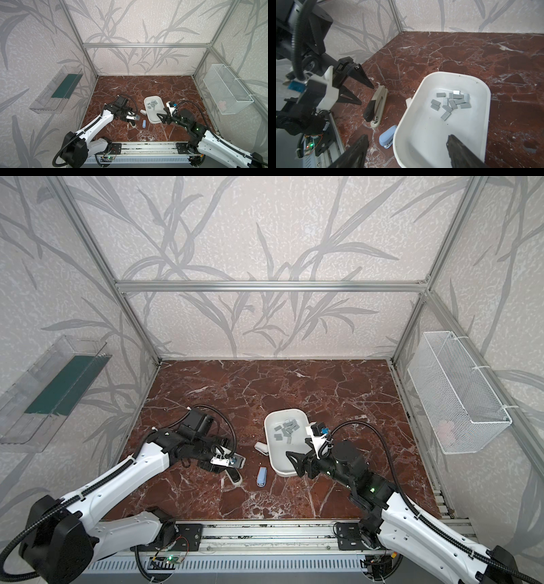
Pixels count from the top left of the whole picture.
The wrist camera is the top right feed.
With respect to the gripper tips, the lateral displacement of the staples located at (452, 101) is 14.1cm to the right.
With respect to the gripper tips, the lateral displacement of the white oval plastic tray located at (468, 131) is 15.4cm to the right.
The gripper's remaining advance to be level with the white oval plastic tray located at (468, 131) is 9.4cm.
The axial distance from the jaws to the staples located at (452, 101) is 16.9cm.
